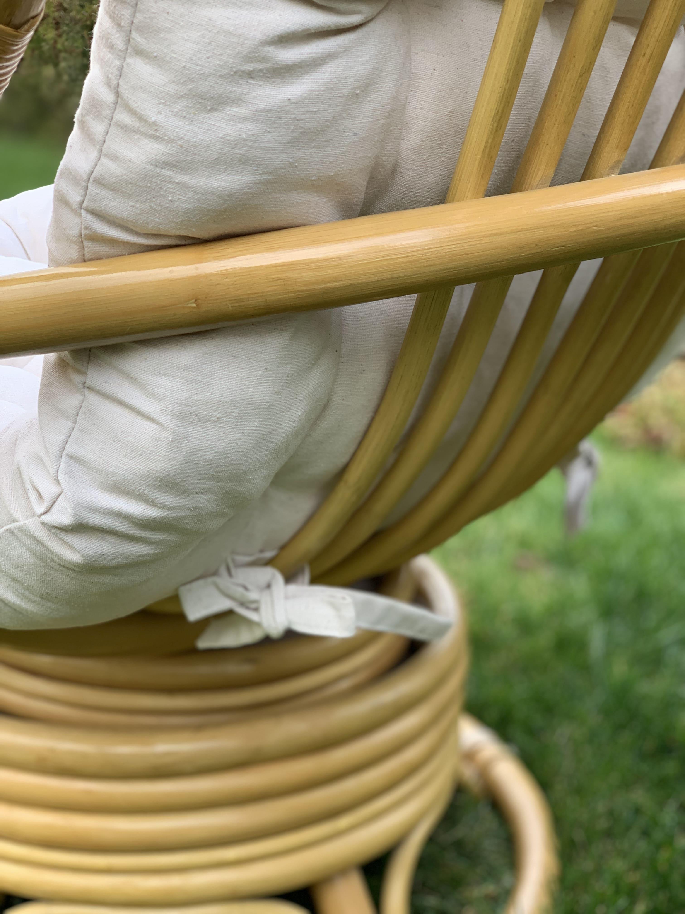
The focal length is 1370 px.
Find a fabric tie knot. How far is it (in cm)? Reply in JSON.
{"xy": [293, 609], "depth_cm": 94.9}
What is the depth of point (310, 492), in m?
0.937
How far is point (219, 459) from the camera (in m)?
0.817
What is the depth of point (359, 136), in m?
0.775
